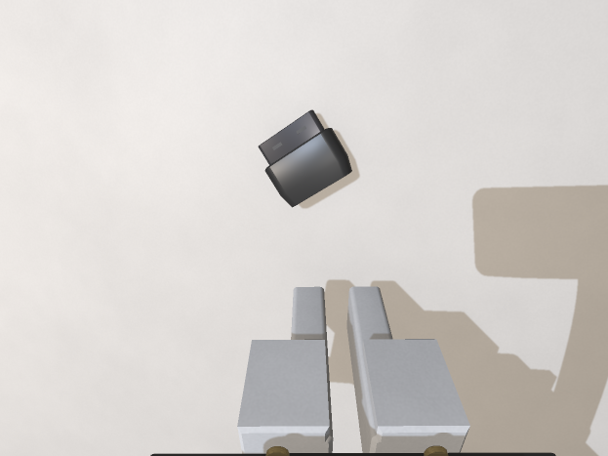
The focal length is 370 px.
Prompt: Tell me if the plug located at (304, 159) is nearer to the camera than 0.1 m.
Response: no

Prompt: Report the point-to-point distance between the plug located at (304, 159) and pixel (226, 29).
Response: 0.057 m

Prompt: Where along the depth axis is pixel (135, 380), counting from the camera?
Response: 0.196 m

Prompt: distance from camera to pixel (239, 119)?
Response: 0.145 m

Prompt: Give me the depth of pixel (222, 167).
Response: 0.152 m

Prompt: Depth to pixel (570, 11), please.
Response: 0.113 m

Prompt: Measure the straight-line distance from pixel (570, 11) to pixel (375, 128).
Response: 0.067 m

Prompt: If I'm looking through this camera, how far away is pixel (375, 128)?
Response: 0.135 m

